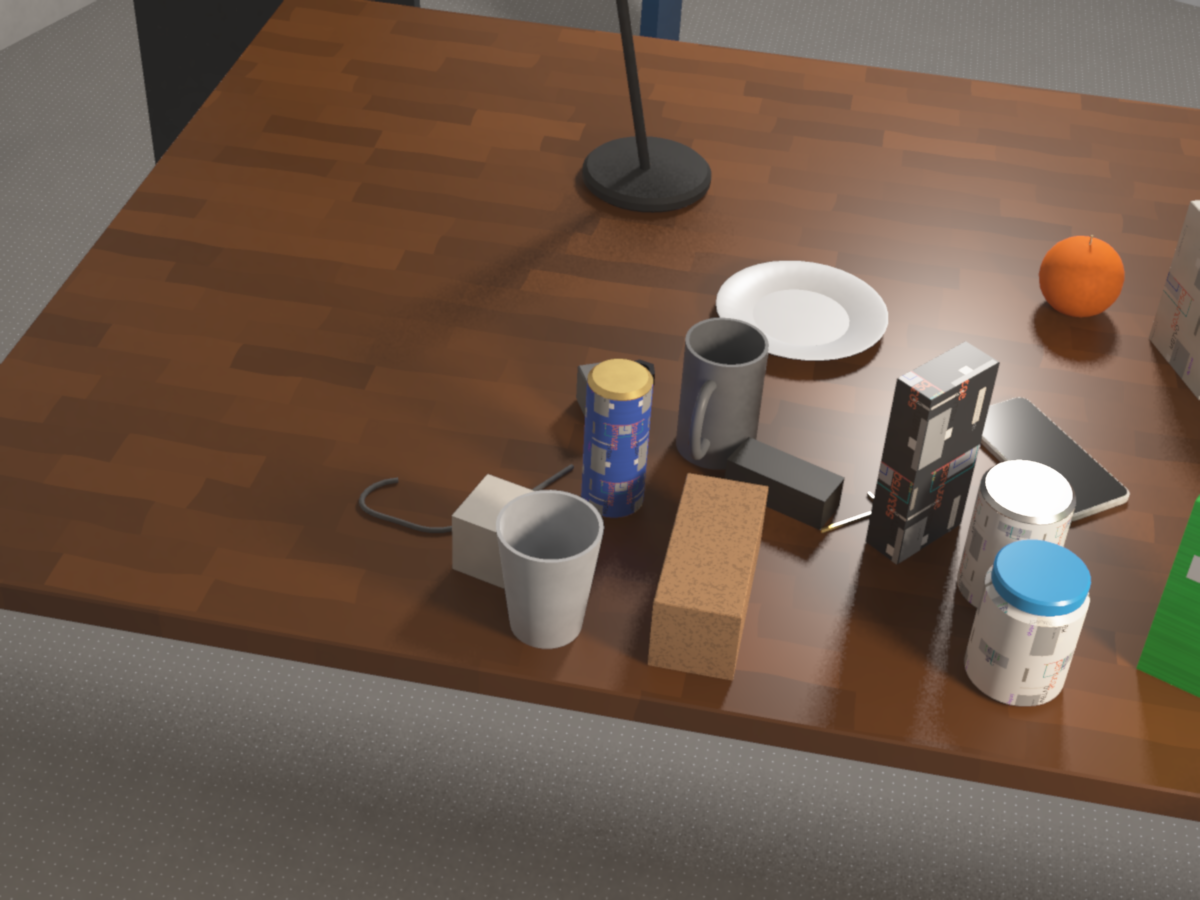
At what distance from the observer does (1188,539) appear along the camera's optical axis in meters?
1.260

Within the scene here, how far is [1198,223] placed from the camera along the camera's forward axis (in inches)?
62.57

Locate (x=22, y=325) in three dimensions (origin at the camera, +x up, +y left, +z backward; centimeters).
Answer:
(22.6, 104.9, -314.5)

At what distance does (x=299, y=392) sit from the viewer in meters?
1.571

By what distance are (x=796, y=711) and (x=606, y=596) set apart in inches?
7.24

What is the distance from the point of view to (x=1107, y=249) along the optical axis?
1684 mm

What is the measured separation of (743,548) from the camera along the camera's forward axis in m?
1.336

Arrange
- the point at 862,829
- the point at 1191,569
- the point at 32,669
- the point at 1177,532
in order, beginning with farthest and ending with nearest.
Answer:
the point at 32,669, the point at 862,829, the point at 1177,532, the point at 1191,569

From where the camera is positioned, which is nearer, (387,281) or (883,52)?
(387,281)

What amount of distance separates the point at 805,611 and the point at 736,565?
0.096m

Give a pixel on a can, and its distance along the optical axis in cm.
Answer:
(1013,517), 132.0 cm

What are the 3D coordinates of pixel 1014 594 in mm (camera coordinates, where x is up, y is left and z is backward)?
(-104, -300, -1252)

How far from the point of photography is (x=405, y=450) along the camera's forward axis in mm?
1515

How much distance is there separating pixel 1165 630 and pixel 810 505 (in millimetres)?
301

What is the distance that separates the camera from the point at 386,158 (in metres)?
1.896

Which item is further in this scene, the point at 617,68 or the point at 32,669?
the point at 32,669

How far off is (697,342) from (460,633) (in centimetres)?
34.0

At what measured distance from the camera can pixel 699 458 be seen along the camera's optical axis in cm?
147.9

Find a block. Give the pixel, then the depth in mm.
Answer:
(787, 482), 1455 mm
